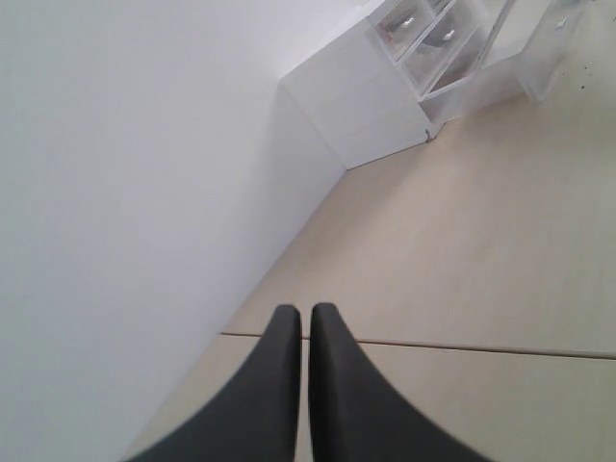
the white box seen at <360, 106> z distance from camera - 0.725 m
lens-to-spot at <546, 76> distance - 0.572 m
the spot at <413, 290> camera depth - 0.434 m
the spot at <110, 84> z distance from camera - 0.597 m
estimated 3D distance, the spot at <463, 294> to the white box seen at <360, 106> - 0.414 m
